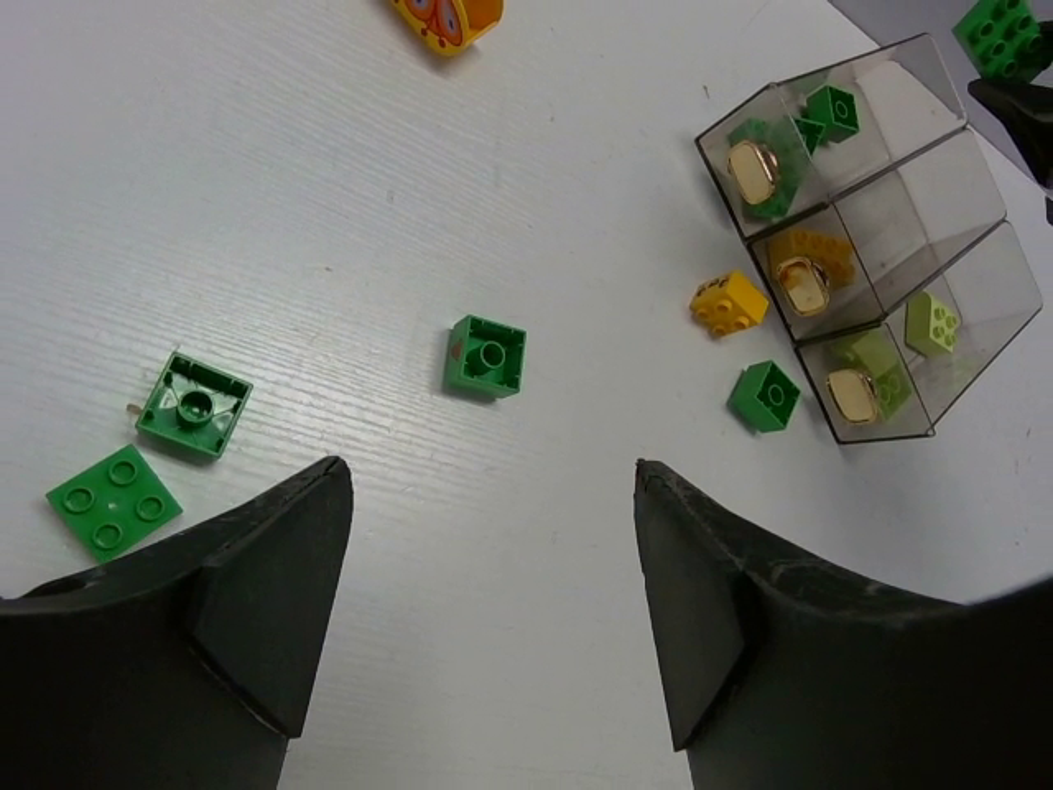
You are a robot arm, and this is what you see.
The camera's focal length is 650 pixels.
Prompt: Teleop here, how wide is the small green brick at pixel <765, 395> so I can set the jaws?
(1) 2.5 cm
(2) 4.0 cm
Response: (2)

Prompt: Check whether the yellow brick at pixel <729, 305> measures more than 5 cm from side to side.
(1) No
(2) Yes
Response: (1)

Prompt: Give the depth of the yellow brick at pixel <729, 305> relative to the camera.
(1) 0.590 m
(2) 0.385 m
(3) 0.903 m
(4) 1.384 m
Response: (2)

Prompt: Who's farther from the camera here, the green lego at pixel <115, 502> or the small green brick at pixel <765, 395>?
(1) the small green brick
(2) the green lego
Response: (1)

